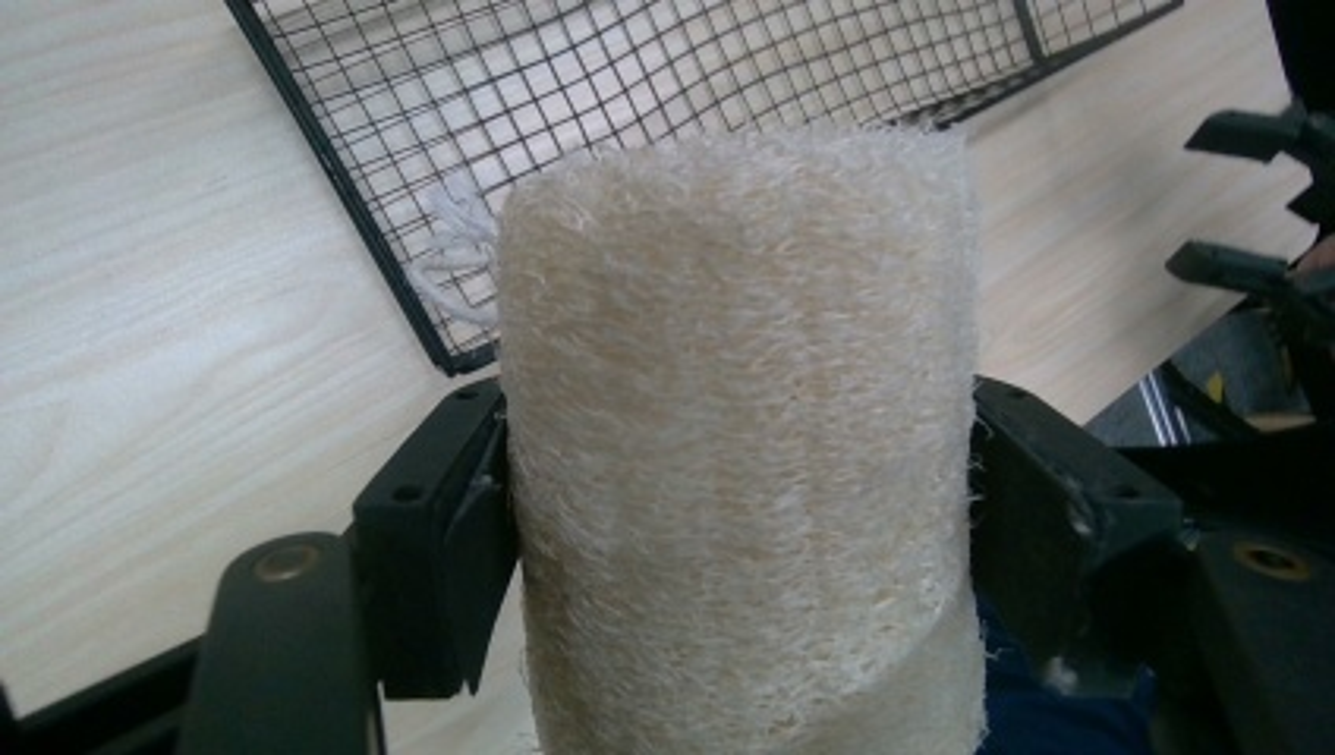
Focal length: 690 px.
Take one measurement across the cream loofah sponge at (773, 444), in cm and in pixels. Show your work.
True size ≈ 5.1 cm
Edges: (510, 449), (964, 441)
Size in the image = √((964 − 510)² + (449 − 441)²) = 454 px
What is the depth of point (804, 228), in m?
0.063
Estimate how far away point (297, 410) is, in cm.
25.5
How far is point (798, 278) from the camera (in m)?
0.064
